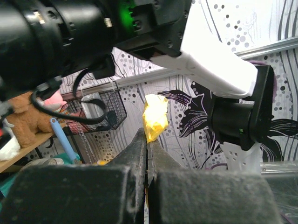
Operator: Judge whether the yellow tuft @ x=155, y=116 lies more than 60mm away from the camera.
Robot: Yes.
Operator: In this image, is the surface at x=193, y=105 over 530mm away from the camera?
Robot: Yes.
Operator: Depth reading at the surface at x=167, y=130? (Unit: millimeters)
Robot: Around 792mm.
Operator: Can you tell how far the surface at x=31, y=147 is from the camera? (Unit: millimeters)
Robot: Around 522mm.
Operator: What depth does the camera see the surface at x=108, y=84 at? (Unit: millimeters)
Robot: Around 753mm.
